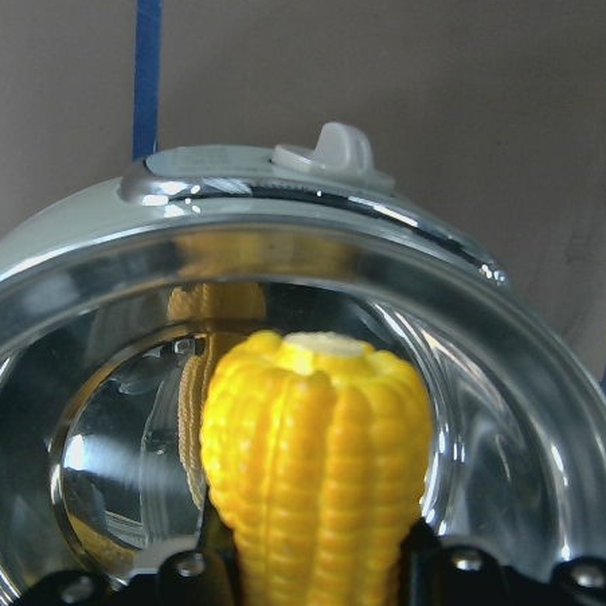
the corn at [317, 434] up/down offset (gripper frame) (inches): up 1.3
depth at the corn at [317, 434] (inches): 4.8
